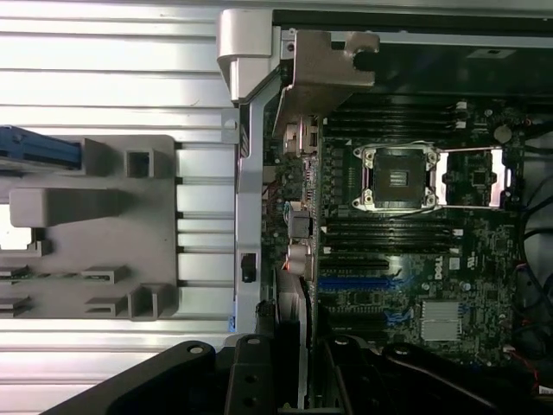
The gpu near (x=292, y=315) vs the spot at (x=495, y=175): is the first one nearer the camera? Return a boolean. True
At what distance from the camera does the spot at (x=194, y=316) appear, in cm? Roughly 39.9 centimeters
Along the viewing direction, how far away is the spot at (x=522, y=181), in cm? Roughly 37.7 centimeters
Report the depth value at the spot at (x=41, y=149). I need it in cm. Roughly 28.5 centimeters
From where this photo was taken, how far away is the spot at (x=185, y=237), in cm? Roughly 39.4 centimeters
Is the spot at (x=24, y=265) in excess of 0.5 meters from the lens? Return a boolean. False
